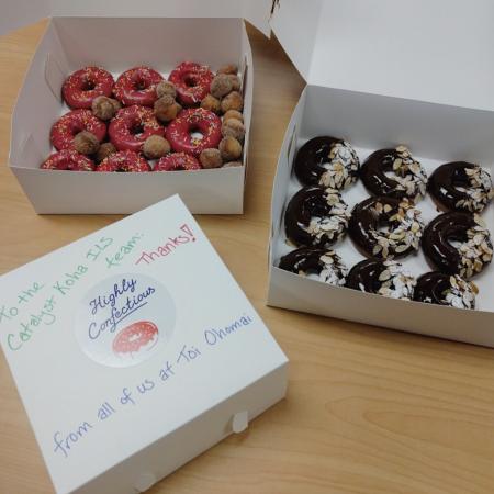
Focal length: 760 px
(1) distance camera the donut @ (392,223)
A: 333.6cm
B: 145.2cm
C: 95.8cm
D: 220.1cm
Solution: C
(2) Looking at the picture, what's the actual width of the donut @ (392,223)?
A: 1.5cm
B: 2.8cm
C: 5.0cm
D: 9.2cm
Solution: D
